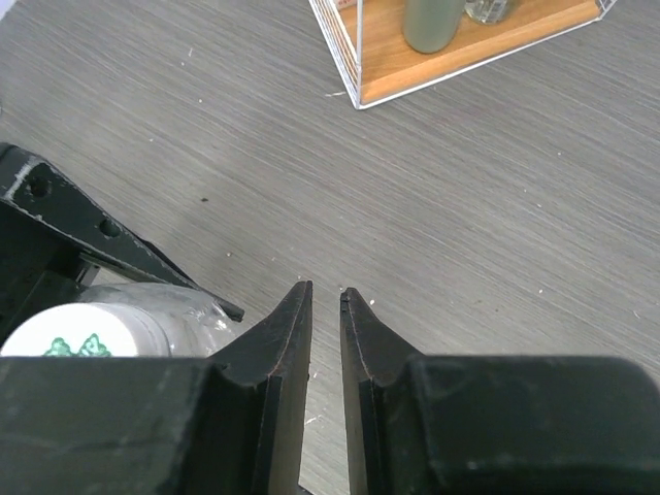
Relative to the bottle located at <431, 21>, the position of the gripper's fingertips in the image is lower.
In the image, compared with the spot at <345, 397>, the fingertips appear higher.
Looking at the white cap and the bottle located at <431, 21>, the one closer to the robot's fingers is the white cap.
